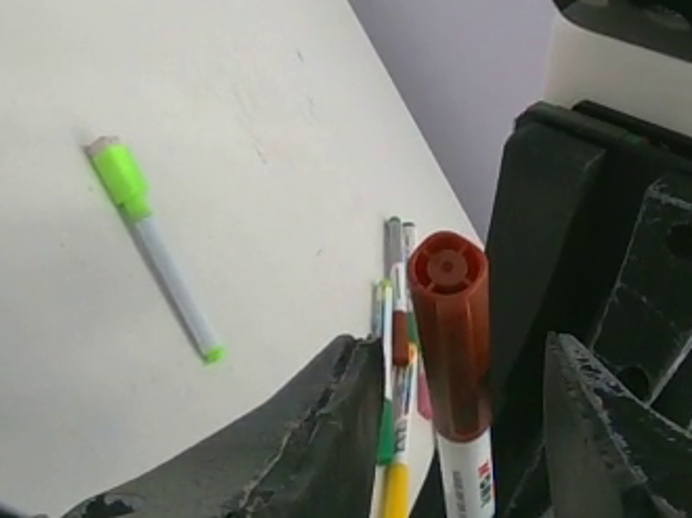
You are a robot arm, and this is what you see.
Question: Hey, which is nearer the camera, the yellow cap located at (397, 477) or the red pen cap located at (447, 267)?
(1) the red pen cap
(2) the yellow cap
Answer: 1

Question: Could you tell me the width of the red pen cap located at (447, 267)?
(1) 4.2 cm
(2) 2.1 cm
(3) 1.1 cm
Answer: 3

